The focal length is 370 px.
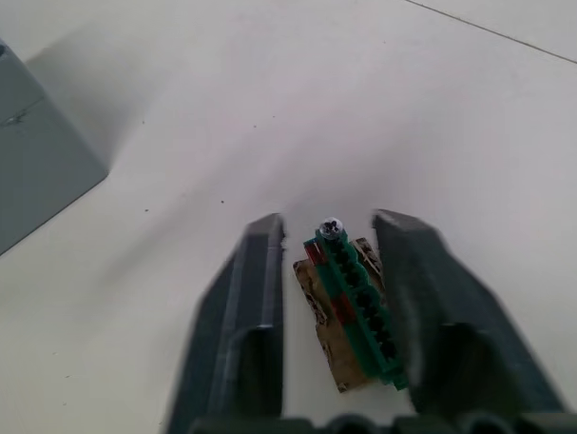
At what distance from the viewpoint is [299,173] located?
13.7 cm

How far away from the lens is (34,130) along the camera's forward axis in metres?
0.115

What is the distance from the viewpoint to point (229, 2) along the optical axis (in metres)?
0.196

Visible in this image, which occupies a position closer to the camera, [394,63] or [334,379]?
[334,379]

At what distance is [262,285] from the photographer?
6.9cm

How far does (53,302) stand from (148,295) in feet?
0.103

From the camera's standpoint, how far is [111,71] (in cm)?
17.3

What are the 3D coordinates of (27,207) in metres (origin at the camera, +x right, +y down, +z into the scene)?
(-0.090, -0.003, 0.129)

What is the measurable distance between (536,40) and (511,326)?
0.155 meters

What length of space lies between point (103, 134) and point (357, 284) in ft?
0.395

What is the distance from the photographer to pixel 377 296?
10.2 centimetres

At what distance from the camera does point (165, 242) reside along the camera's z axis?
12.8cm

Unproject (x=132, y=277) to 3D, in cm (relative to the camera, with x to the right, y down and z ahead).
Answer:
(-5.0, 1.9, 12.2)

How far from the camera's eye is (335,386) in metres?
0.105

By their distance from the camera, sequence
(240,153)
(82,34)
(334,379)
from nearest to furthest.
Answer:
1. (334,379)
2. (240,153)
3. (82,34)

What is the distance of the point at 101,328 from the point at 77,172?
57mm

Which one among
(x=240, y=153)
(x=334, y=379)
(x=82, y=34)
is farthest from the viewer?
(x=82, y=34)

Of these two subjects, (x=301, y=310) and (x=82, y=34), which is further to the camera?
(x=82, y=34)

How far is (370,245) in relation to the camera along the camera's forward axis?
0.403 feet

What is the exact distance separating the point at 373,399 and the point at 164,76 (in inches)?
6.03

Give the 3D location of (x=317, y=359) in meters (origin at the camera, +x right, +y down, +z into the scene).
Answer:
(0.009, 0.041, 0.109)

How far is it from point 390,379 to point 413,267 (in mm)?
36

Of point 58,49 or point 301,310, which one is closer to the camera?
point 301,310
